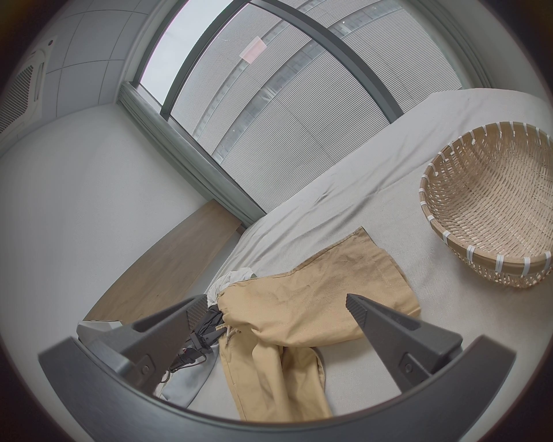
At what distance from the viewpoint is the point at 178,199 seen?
124.3 centimetres

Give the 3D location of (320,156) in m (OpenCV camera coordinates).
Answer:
(0.351, -0.514, 1.088)

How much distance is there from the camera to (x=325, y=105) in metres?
0.889

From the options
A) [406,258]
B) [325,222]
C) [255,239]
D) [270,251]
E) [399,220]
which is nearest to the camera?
[406,258]

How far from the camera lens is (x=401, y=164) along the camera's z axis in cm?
35.4

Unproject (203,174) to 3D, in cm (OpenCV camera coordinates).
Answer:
(-67.6, -43.8, 127.7)

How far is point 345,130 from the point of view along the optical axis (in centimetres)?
93.6

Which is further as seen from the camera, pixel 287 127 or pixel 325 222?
pixel 287 127

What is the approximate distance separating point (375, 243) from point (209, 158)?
154.3 cm

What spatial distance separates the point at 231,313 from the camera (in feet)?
0.936

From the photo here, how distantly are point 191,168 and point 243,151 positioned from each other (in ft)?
1.763

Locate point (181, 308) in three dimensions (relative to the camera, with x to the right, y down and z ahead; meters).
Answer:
(-0.049, 0.045, 0.063)

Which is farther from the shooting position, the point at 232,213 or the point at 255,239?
the point at 232,213

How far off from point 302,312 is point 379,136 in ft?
3.257

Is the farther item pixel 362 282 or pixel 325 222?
pixel 325 222

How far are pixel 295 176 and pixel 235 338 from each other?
1179 millimetres

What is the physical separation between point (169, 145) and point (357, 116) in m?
1.671

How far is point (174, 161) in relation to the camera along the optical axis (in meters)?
1.283

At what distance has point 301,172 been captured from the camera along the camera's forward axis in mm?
1203

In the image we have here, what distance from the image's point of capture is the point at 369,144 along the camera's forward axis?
0.735m

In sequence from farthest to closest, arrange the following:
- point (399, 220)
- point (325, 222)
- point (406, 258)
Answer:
point (325, 222)
point (399, 220)
point (406, 258)

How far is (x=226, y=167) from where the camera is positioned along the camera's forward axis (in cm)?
139.2

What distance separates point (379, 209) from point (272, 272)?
1.210 feet
